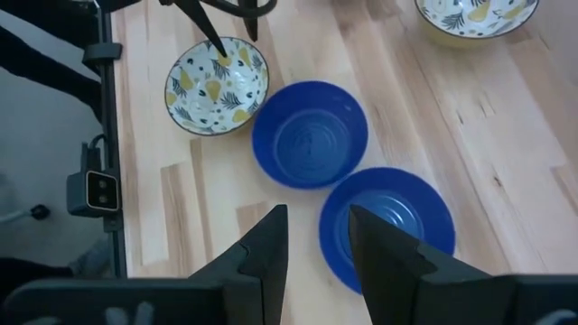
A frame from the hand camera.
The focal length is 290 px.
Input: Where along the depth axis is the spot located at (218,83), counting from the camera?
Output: 36.7 centimetres
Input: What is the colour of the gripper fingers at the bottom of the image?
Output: The gripper fingers are black.
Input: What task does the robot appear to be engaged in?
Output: Handling bowls on a table
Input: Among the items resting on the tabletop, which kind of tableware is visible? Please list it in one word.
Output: Bowls
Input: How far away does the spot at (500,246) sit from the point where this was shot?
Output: 28.4 centimetres
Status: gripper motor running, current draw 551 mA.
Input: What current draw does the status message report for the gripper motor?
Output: The reported current draw is 551 mA.
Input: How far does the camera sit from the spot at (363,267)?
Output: 8.9 centimetres
